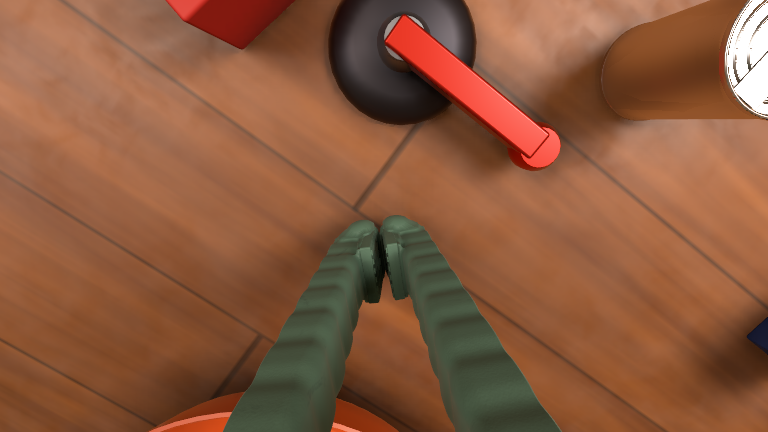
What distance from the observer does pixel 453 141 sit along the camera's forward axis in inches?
9.61

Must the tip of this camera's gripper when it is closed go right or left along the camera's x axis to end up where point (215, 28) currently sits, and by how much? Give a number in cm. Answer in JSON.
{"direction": "left", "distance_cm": 8.3}

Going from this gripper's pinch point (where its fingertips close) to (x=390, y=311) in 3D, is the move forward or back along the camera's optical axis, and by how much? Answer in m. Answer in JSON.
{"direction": "forward", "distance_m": 0.042}

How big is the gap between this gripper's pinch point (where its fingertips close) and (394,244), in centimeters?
4.0

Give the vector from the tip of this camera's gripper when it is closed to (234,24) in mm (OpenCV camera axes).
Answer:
(-77, -122, -37)

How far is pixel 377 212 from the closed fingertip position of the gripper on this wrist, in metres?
0.034

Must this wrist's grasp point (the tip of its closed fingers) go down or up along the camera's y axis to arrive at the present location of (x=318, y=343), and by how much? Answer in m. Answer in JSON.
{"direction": "down", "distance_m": 0.019}

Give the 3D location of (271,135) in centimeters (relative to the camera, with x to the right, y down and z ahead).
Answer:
(-7.3, -5.2, 24.3)

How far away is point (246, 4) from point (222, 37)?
23 millimetres

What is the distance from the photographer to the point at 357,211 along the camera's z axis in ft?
0.839

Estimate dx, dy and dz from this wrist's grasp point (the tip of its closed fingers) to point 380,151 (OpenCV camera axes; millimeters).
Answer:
(-1, -65, 13)

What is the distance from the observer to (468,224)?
0.258 metres

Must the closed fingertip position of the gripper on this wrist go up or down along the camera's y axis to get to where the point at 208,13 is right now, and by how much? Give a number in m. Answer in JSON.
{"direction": "up", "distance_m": 0.114}

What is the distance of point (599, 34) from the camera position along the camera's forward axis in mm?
228

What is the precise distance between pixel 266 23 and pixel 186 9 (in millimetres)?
66

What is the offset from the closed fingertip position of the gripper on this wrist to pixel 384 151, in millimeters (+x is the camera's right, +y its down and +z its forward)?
(1, -65, 13)

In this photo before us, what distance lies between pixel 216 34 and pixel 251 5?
23 mm

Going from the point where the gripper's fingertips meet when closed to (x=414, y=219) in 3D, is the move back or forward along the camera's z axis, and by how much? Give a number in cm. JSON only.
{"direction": "forward", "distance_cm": 2.5}

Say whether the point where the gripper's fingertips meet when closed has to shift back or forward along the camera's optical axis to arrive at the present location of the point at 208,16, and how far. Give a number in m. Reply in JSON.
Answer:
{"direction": "back", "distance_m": 0.060}

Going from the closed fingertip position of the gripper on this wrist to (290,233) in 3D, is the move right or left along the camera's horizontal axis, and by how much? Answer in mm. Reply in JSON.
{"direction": "left", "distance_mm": 64}
